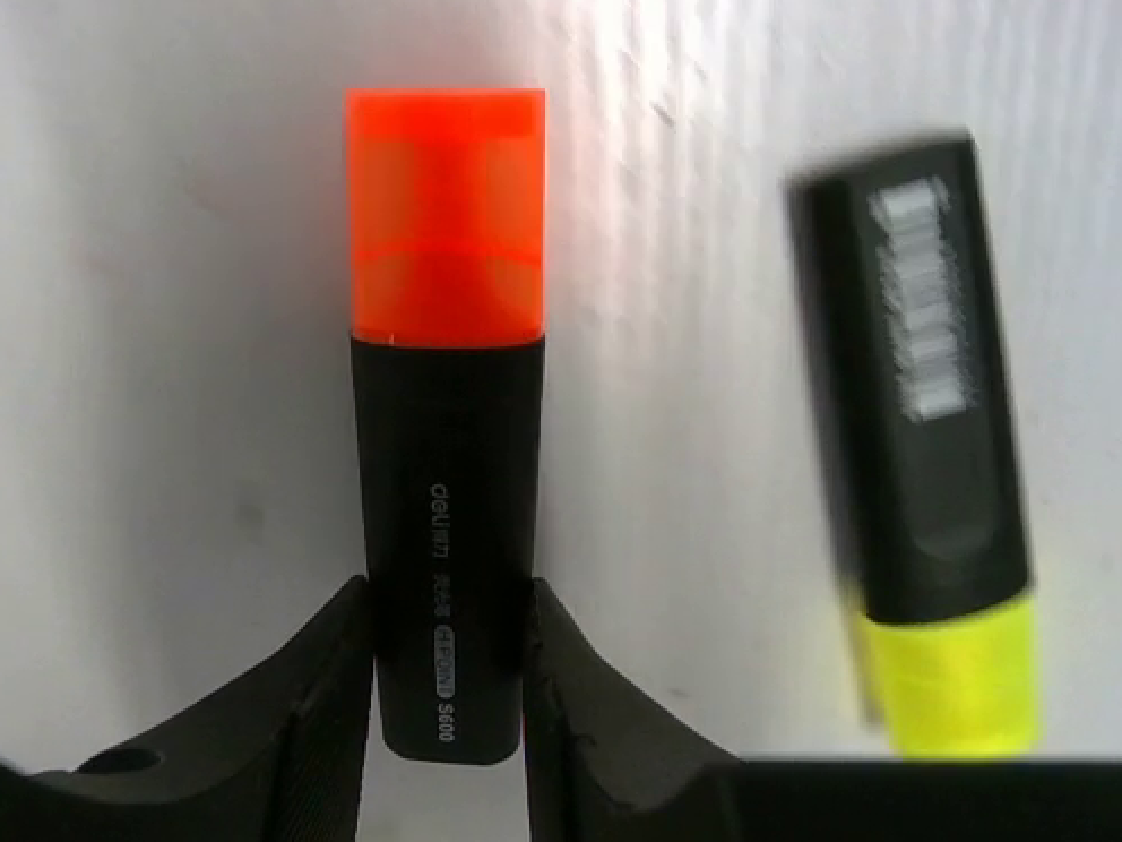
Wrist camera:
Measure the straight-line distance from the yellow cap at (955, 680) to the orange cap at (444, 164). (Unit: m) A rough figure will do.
0.12 metres.
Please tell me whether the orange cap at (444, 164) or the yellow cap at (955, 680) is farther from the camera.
The yellow cap.
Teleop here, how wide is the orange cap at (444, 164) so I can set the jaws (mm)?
25 millimetres.
